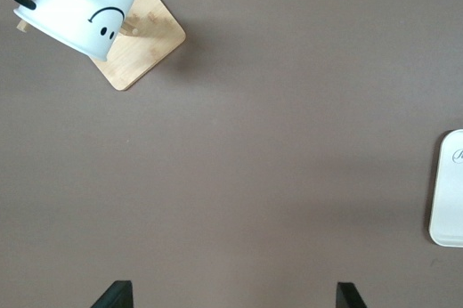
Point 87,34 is 28.1 centimeters above the tabletop.
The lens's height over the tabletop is 63.7 centimeters.
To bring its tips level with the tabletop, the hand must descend 48.3 centimeters.
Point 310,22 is 0.0 centimeters above the tabletop.
